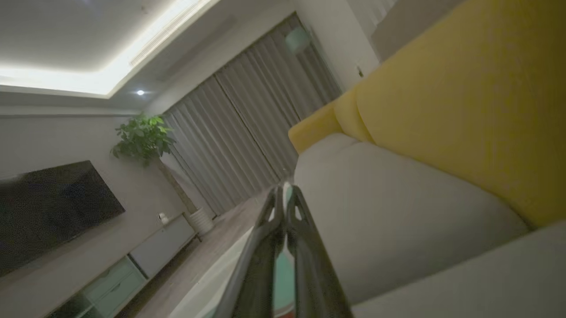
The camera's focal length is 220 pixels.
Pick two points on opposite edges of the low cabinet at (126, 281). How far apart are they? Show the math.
Physical span ≈ 33.3 cm
Endpoints: (113, 264), (136, 293)
Apparent span = sqrt((136 - 113)^2 + (293 - 264)^2) = 37 px
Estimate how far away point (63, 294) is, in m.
1.619
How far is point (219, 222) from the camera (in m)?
3.376
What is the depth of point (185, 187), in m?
3.519
